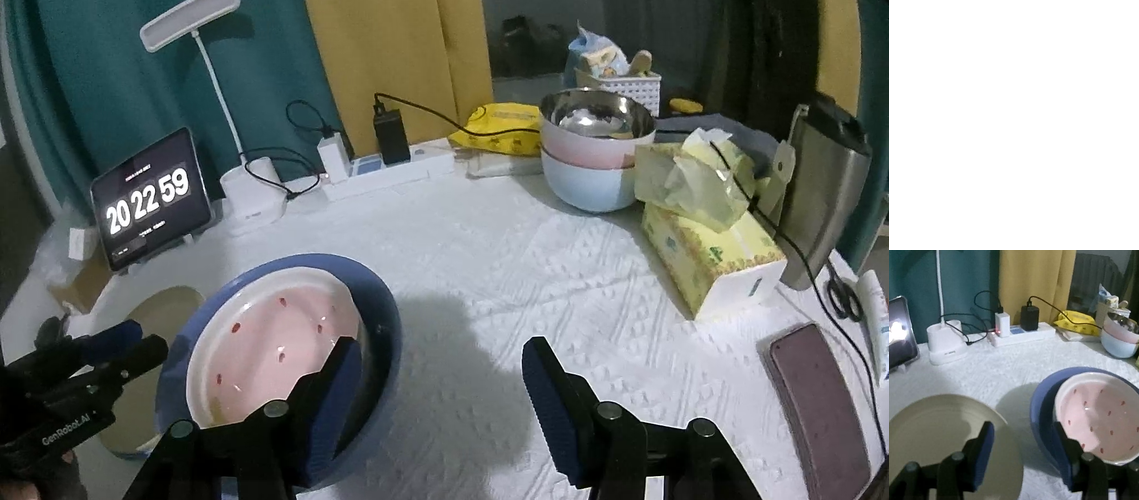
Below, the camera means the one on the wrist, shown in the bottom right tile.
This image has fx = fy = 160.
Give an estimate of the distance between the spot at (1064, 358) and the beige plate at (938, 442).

about 32.6cm

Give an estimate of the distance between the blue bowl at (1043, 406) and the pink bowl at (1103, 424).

about 10.0cm

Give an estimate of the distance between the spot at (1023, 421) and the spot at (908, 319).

about 36.6cm

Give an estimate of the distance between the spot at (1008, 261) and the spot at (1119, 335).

about 33.5cm

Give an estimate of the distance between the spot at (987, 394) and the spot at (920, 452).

about 15.4cm

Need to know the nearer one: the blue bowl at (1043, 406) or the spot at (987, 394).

the blue bowl at (1043, 406)

